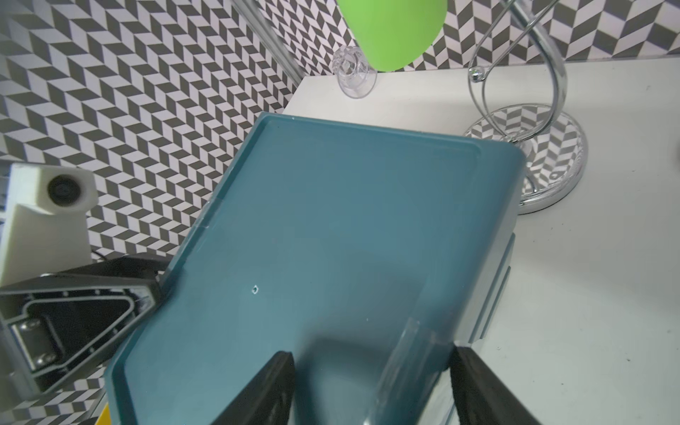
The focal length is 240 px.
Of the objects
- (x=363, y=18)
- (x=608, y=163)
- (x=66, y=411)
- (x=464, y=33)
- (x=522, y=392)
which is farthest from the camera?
(x=66, y=411)

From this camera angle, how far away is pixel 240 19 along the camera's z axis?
0.595 metres

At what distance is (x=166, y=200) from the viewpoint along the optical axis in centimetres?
59.5

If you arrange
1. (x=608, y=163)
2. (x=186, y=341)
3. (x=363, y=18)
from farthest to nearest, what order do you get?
(x=608, y=163) → (x=363, y=18) → (x=186, y=341)

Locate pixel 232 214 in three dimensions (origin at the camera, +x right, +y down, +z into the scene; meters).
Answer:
(-0.081, -0.003, 0.165)

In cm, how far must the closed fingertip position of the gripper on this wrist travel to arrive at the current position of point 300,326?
2.9

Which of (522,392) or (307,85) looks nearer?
(522,392)

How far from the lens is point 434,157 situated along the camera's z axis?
0.351 feet

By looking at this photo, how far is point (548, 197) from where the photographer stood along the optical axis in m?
0.267

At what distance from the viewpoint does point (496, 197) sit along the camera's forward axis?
0.087m

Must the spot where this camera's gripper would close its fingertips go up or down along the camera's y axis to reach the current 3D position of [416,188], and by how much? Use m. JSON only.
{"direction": "up", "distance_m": 0.064}

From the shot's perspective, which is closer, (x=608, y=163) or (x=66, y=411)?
(x=608, y=163)

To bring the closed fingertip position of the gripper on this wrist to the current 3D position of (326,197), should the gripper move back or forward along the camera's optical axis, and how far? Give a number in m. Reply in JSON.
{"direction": "forward", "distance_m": 0.034}

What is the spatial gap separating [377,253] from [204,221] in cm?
14.3

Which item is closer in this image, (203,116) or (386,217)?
(386,217)

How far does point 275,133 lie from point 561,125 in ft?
1.098

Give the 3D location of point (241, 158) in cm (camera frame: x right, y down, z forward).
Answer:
(-8.1, -4.3, 17.8)

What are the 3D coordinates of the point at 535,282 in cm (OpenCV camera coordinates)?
(19.7, 6.2, 25.2)

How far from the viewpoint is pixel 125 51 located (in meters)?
0.473

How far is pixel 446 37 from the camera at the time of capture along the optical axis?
408 millimetres

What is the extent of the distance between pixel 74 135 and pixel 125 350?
53.8cm

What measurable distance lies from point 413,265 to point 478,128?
0.328 metres

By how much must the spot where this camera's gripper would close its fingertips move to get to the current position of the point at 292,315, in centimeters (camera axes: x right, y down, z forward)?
(-3.1, -1.0, 1.4)

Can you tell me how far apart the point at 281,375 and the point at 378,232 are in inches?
2.42

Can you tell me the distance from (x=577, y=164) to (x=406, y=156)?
0.275 m

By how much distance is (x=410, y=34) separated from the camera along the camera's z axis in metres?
0.198

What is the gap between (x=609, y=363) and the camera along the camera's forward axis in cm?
20.6
